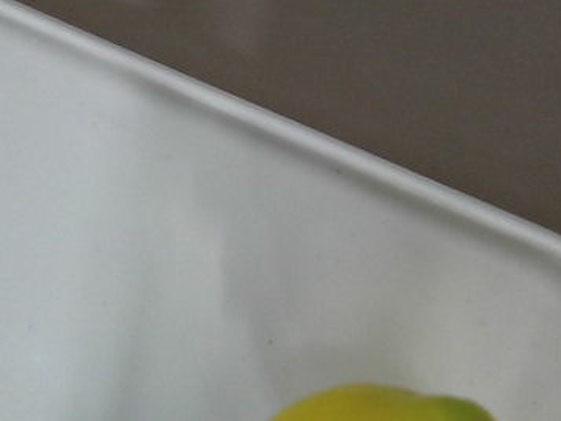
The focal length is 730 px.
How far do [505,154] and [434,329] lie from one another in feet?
0.15

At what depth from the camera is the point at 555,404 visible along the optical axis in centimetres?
17.2

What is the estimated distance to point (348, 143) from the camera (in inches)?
6.83

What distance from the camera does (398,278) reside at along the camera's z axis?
7.00 inches

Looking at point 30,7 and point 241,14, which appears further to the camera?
point 30,7

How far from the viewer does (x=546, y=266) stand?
16.0 centimetres

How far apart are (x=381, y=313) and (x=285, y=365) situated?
0.03m

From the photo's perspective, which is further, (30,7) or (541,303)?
(30,7)

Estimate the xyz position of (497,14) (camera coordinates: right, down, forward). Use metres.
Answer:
(0.046, -0.042, 0.153)

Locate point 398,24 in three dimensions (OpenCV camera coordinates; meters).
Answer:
(0.026, -0.042, 0.161)

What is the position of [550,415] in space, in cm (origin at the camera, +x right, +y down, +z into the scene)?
(6.4, 4.8, 17.3)

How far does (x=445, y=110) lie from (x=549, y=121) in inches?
0.88

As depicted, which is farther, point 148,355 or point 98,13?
point 148,355

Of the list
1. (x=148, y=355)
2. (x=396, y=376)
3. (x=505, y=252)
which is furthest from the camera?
(x=148, y=355)

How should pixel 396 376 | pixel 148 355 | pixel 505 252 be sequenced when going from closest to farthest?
1. pixel 505 252
2. pixel 396 376
3. pixel 148 355

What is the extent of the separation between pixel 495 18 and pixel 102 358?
5.84 inches

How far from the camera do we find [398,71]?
0.16 m

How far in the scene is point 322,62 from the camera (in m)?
0.17

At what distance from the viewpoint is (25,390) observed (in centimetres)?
23.9

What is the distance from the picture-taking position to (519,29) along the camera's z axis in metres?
0.15

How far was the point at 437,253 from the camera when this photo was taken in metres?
0.17

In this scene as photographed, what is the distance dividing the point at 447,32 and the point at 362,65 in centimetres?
2.1
